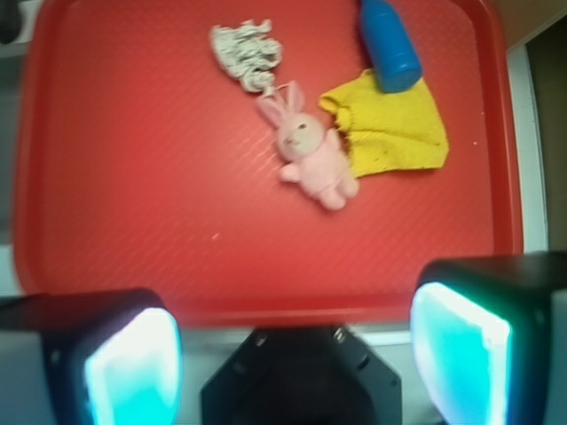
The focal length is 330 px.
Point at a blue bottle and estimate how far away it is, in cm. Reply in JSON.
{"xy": [397, 65], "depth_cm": 23.9}
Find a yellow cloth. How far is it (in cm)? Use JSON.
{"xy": [395, 130], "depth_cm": 25.4}
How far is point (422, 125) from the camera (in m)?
0.26
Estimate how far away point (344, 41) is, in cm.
27.8
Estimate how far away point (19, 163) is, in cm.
23.6
